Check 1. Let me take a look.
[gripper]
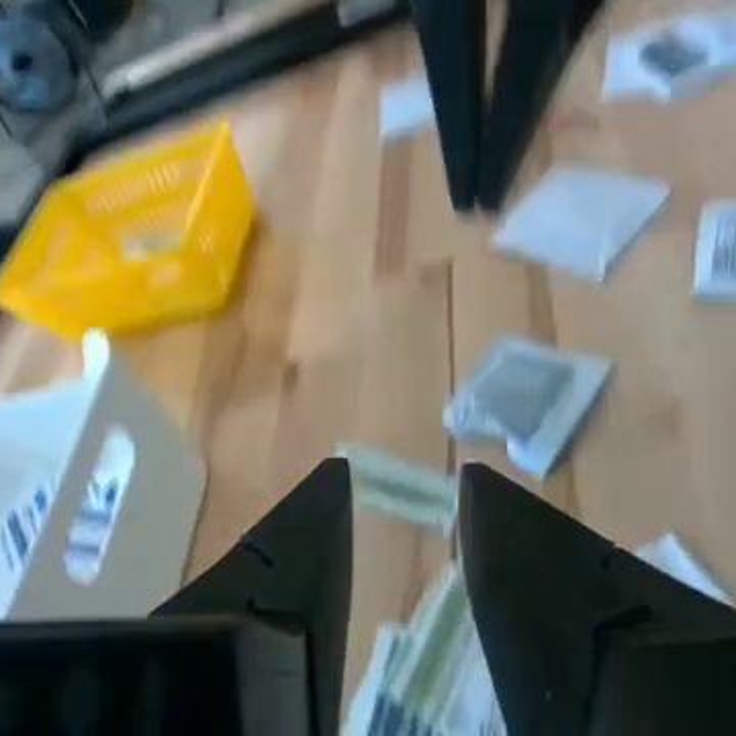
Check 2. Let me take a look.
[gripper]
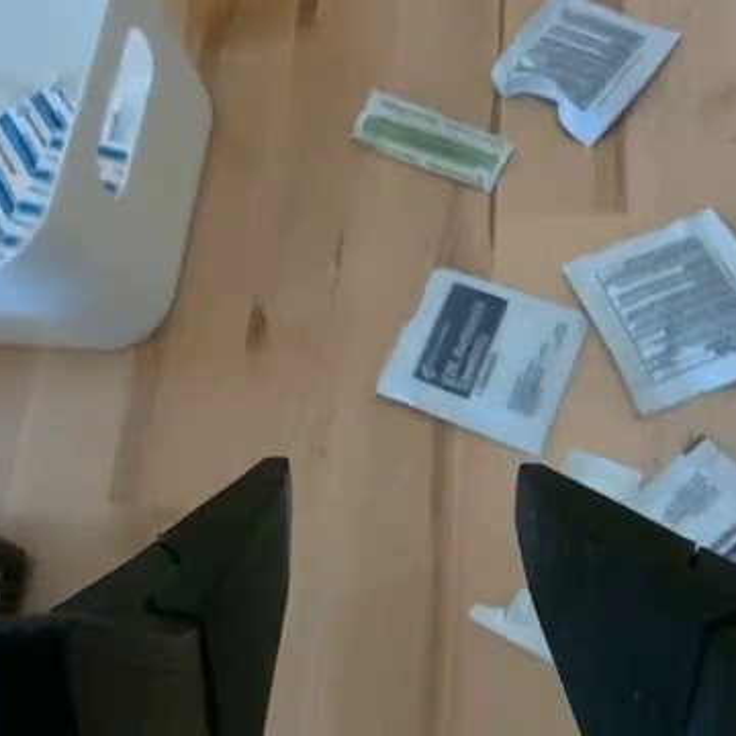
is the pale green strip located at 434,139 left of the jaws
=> No
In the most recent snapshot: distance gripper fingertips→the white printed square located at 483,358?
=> Roughly 11.5cm
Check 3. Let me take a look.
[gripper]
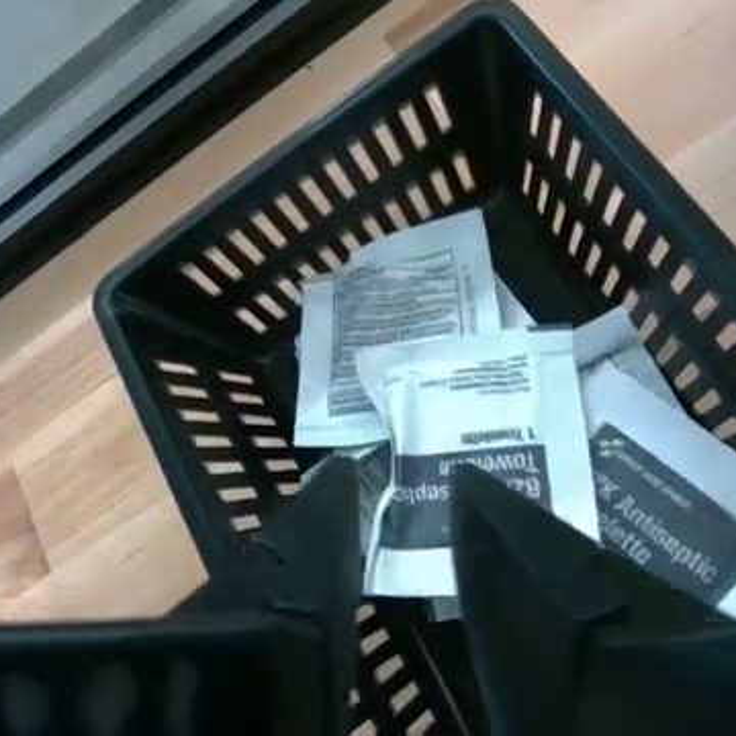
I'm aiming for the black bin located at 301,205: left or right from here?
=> Left
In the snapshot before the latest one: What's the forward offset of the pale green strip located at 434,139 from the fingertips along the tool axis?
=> Roughly 16.6cm
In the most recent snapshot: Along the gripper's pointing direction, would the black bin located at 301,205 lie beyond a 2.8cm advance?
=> Yes
